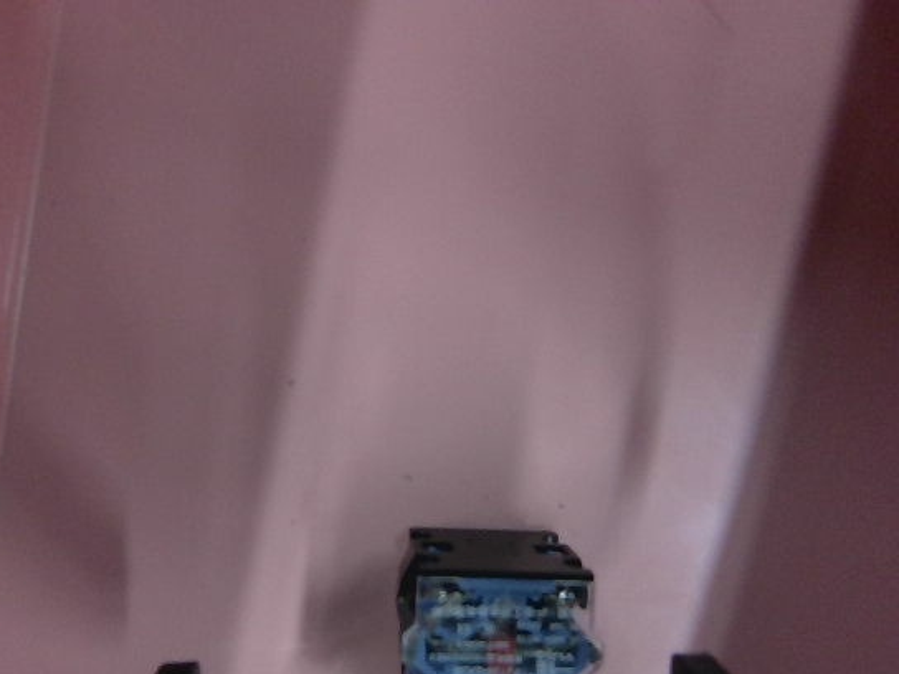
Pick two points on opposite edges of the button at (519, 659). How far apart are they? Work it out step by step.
Physical size ≈ 3.7 cm
Edges: (400, 659), (600, 659)
Size in the image = 600 − 400 = 200 px
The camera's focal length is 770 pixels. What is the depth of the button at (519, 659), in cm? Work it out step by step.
Distance = focal length × physical size / size in the image = 770 × 3.7 / 200 = 14.2 cm
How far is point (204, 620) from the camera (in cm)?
17.0
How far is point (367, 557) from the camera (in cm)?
16.9
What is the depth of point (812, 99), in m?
0.16
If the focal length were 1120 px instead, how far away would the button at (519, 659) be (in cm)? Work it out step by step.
Distance = focal length × physical size / size in the image = 1120 × 3.7 / 200 = 20.7 cm
